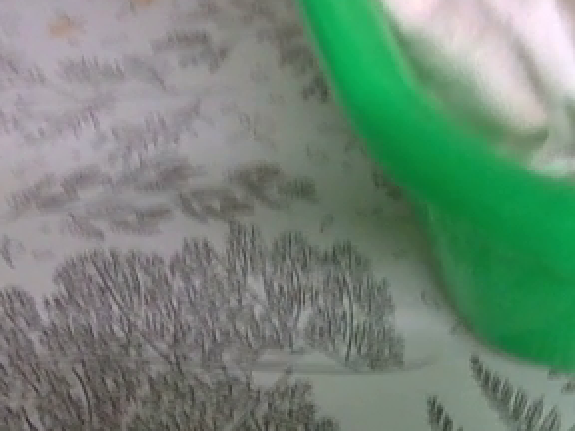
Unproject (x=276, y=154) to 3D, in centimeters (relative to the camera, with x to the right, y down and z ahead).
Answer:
(-0.4, -2.1, 27.4)

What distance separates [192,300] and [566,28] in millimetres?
128

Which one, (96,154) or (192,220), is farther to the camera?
(96,154)

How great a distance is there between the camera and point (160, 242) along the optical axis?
251 mm

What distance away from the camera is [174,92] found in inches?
11.83

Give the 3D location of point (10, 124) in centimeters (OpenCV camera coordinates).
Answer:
(-10.8, -3.5, 29.3)

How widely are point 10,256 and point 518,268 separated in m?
0.161

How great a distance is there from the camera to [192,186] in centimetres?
26.6

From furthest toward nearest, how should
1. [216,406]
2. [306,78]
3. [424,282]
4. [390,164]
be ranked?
[306,78]
[424,282]
[216,406]
[390,164]

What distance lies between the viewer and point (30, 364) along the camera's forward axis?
22.2cm

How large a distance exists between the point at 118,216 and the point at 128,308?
0.039 meters

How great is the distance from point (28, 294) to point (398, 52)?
0.469 feet

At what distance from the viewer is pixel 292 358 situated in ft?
0.723

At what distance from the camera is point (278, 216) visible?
0.256 m

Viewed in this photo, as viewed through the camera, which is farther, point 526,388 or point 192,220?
point 192,220

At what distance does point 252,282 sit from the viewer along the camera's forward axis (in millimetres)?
238

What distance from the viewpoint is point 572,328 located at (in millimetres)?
185
